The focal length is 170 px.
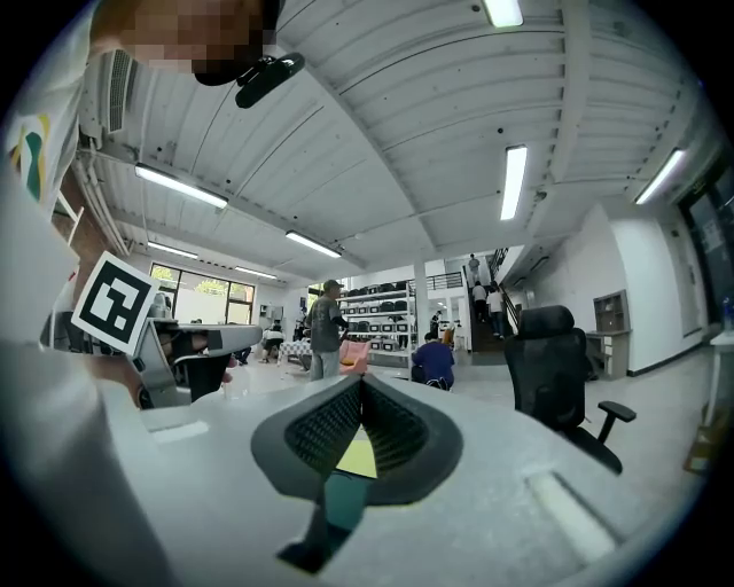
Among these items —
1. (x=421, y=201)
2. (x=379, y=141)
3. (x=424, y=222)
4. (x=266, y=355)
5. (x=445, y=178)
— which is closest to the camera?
(x=379, y=141)

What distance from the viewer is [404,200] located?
1989 millimetres

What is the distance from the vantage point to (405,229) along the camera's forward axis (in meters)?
2.927

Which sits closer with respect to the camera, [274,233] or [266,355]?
[274,233]

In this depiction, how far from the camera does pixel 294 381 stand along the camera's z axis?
306.8 centimetres

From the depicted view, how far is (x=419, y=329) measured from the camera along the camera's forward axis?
10.986ft

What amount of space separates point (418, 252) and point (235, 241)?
392.6cm

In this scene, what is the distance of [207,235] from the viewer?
2.754 m

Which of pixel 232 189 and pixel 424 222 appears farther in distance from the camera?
pixel 424 222

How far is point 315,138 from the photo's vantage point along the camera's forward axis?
1334 millimetres

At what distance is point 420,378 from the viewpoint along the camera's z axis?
211.5 cm

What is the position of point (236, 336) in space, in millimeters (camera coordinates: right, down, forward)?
(-143, 53, 167)

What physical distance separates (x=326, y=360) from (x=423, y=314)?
2262mm

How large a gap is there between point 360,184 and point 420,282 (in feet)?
7.628

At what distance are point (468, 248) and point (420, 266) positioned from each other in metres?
1.081

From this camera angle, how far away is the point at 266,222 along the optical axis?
232.0 cm

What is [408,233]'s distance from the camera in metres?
3.035

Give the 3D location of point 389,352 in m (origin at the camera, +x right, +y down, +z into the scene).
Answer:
(0.499, 1.221, 3.229)

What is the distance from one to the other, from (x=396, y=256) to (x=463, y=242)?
1.514m

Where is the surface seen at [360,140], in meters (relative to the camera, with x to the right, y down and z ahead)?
(-0.024, -1.284, 1.221)

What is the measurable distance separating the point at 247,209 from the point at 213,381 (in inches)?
106.18

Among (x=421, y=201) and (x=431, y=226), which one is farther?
(x=431, y=226)

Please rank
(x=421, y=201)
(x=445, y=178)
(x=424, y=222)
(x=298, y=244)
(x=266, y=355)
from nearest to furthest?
(x=445, y=178) → (x=421, y=201) → (x=424, y=222) → (x=298, y=244) → (x=266, y=355)
